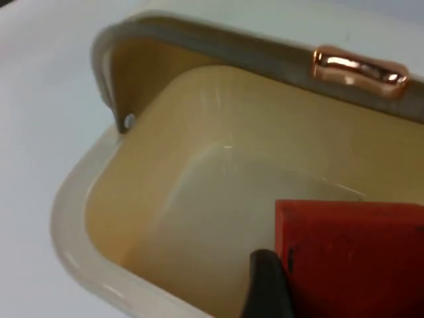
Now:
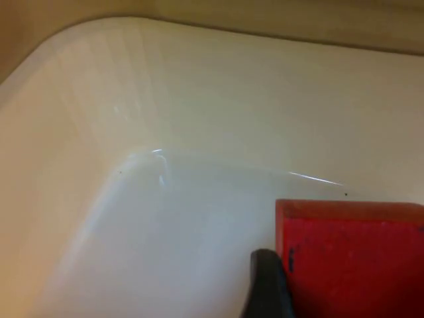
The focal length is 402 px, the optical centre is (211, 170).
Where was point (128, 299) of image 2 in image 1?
[197, 245]
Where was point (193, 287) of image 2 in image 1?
[240, 246]
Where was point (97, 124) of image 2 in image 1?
[191, 125]
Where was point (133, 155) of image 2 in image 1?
[208, 147]
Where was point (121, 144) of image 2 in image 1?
[202, 139]
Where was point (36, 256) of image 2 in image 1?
[142, 207]
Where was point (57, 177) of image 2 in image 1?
[162, 158]
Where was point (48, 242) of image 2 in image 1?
[150, 200]
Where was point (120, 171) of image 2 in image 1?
[198, 158]
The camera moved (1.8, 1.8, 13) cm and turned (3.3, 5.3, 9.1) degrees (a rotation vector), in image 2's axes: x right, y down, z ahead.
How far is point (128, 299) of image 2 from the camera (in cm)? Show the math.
Match in image 1: (197, 245)
Lens distortion: small
Corrected for the turn = (197, 245) rotated by (-3.3, -5.3, -9.1) degrees = (173, 274)
Parallax in x = 173 − 128 = 45 px
Pixels from centre = 173 − 211 = -38 px
Depth = (focal length × move right − pixels from centre × move ahead) / parallax = (402 × 1.8 − (-38) × 13) / 45 = (723.6 − (-494)) / 45 = 1217.6 / 45 = 27.1 cm
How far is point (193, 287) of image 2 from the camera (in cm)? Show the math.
Match in image 1: (240, 246)
Lens distortion: small
Corrected for the turn = (240, 246) rotated by (-3.3, -5.3, -9.1) degrees = (217, 267)
Parallax in x = 217 − 193 = 24 px
Pixels from centre = 217 − 211 = 6 px
Depth = (focal length × move right − pixels from centre × move ahead) / parallax = (402 × 1.8 − 6 × 13) / 24 = (723.6 − 78) / 24 = 645.6 / 24 = 26.9 cm
